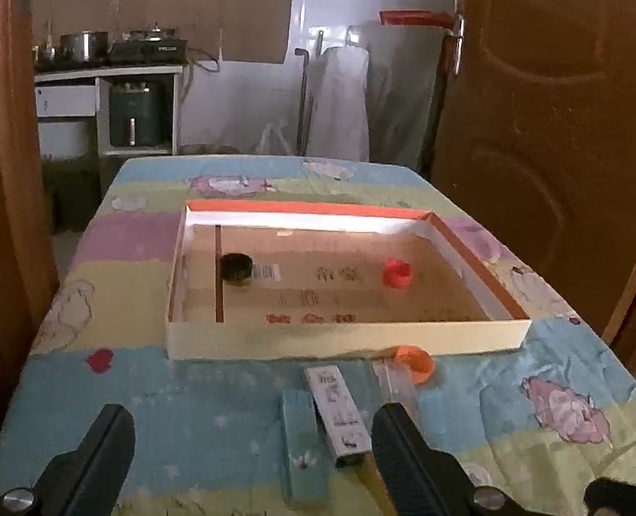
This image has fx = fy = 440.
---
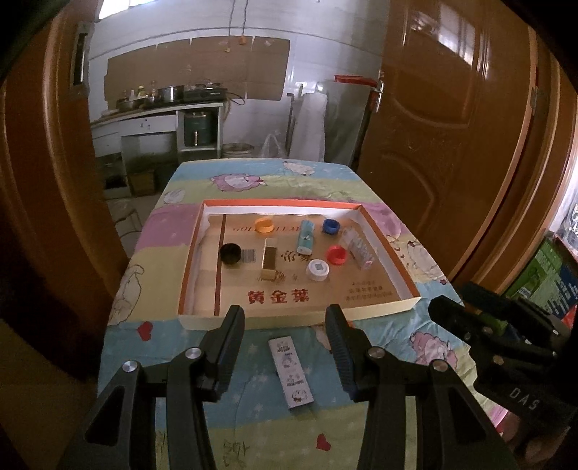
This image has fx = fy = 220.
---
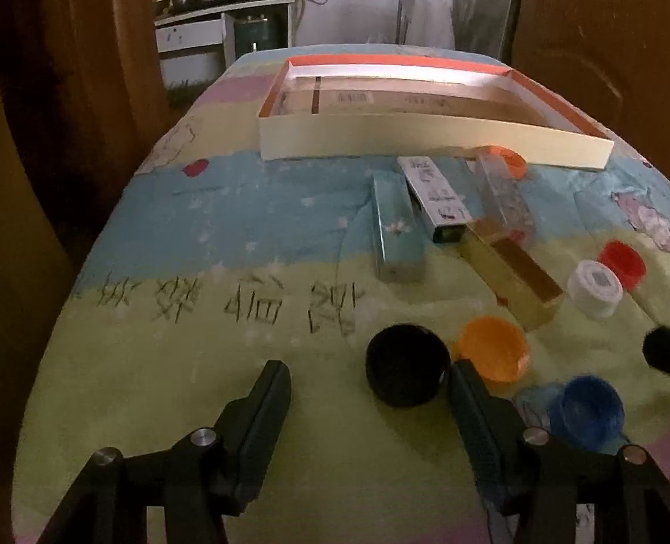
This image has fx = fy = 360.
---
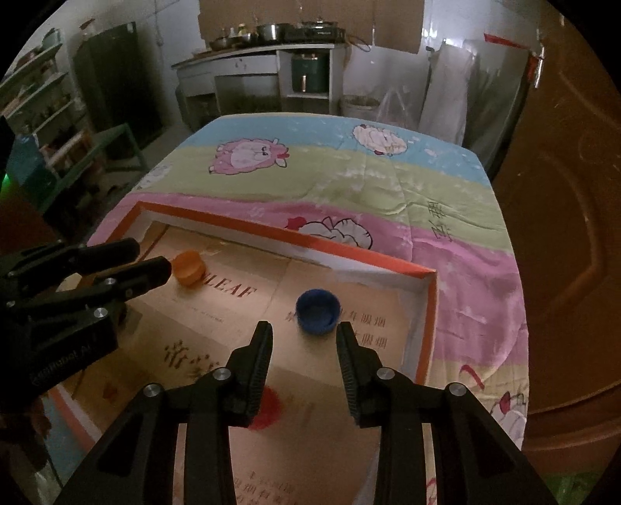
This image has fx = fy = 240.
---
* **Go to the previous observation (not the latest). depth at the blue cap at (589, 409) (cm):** 10.4
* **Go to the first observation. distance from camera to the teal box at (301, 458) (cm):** 22.8
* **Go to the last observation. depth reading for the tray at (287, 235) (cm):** 17.9
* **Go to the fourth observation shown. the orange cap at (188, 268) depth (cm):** 18.5
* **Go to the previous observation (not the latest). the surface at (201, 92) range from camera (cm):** 171.4
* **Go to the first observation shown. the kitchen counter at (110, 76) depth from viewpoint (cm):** 156.7
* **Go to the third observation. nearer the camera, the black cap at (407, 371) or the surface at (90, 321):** black cap at (407, 371)
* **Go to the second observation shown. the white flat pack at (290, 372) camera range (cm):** 19.5
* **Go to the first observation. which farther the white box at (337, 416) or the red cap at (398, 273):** red cap
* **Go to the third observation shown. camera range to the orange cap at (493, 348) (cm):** 12.3
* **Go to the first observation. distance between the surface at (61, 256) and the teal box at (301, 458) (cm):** 171.2
